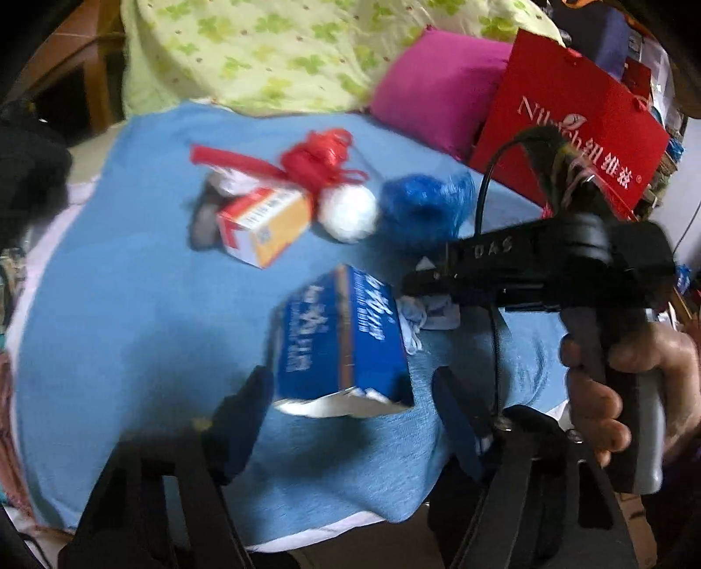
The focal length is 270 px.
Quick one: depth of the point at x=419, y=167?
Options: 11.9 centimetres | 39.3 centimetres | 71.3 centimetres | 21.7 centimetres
39.3 centimetres
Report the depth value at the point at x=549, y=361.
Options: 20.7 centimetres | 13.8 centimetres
20.7 centimetres
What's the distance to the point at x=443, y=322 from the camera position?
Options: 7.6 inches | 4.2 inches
7.6 inches
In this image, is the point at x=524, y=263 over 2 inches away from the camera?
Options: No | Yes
Yes
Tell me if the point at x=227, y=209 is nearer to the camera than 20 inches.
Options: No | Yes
Yes
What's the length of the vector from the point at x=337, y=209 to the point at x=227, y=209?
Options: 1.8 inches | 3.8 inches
3.8 inches
